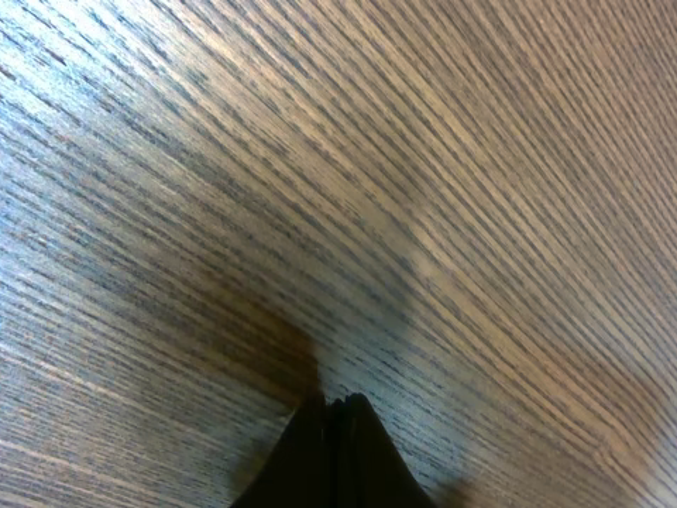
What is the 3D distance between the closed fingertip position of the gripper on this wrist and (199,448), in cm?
3.0

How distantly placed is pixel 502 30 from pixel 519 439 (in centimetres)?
10.7

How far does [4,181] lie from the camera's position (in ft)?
0.245

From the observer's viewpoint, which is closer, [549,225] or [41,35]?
[41,35]

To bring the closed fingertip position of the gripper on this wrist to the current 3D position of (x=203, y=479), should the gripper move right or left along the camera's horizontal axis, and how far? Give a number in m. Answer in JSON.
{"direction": "left", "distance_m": 0.029}

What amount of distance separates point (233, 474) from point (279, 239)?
5.4cm

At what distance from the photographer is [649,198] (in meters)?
0.124

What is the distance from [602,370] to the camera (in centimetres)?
13.4

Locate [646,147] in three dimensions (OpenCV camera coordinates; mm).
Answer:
(81, -28, 119)

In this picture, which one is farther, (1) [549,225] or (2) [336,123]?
(1) [549,225]

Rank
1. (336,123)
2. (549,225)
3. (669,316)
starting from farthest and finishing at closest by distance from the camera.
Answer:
(669,316) → (549,225) → (336,123)

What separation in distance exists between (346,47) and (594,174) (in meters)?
0.072

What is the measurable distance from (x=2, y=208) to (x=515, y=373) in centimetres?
12.0

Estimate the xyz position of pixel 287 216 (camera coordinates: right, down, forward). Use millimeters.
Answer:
(-10, -7, 92)

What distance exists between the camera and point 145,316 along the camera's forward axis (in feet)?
0.286

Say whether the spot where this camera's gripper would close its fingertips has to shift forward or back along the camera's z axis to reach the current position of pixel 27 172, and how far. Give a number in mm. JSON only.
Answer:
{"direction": "back", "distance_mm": 19}

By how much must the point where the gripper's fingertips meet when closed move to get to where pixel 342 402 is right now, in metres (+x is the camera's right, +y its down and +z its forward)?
(0.001, -0.001, 0.008)

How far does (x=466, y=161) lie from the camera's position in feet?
0.336

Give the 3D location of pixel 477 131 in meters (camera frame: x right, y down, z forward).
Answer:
(0.031, -0.027, 0.102)

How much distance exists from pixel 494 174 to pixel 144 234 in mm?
76

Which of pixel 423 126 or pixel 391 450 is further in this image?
pixel 423 126

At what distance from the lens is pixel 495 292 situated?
0.114 metres

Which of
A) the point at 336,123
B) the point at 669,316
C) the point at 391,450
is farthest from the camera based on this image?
the point at 669,316

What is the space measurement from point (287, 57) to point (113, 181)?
0.038m

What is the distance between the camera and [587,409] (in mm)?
136

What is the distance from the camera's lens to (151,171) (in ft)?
0.268

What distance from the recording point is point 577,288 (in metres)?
0.123
